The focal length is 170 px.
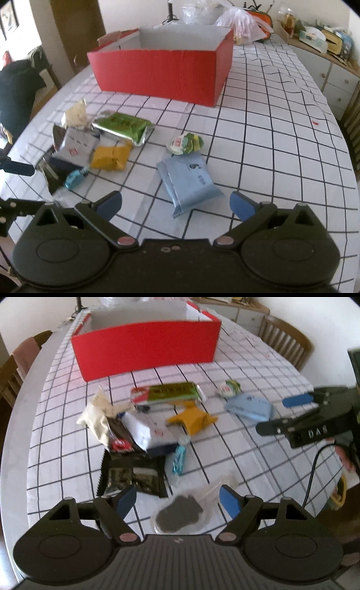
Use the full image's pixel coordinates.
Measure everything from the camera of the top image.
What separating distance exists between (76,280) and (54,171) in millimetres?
231

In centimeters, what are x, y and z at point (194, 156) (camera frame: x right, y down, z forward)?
(2.2, 0.4, 21.4)

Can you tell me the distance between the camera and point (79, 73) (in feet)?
1.60

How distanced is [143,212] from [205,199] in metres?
0.07

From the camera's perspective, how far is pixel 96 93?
1.185 feet

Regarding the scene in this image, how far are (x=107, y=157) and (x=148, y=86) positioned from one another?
0.16 meters

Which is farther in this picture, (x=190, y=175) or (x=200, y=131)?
(x=200, y=131)

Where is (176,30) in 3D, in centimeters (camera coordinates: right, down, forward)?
(-0.3, -32.9, 36.3)

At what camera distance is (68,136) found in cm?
21.7

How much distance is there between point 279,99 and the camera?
29.1 cm

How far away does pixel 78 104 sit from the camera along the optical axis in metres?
0.26

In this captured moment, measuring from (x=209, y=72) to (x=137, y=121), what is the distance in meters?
0.13

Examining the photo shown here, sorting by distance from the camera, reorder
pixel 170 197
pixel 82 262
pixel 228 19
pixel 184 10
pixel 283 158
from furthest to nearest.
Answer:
pixel 184 10
pixel 228 19
pixel 283 158
pixel 170 197
pixel 82 262

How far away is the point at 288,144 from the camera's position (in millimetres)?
222

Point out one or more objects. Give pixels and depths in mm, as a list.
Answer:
- beige bag [76, 114]: 262 mm
- checked cloth [270, 126]: 248 mm
- small green-and-white pouch [185, 143]: 220 mm
- pale blue pack [191, 180]: 182 mm
- red box [162, 72]: 256 mm
- long green pack [123, 126]: 247 mm

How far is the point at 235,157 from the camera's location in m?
0.22

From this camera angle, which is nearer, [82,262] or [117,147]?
[82,262]

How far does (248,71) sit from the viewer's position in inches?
14.38
